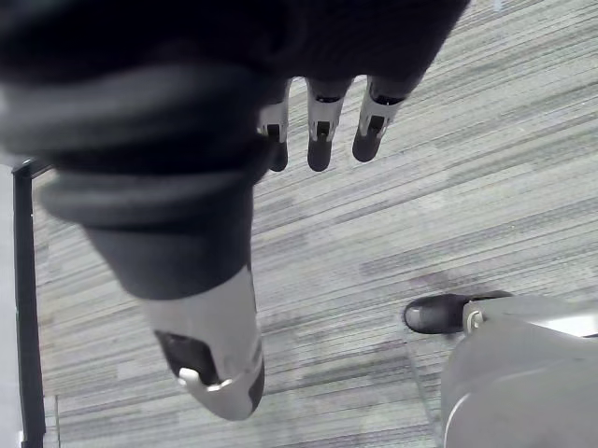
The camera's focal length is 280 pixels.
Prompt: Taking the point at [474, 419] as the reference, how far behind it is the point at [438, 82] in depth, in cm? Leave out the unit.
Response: 46.7

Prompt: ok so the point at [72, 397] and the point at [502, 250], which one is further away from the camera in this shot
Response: point at [72, 397]

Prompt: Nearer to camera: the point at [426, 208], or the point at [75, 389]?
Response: point at [426, 208]

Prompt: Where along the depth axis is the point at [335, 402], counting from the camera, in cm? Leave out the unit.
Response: 56.3

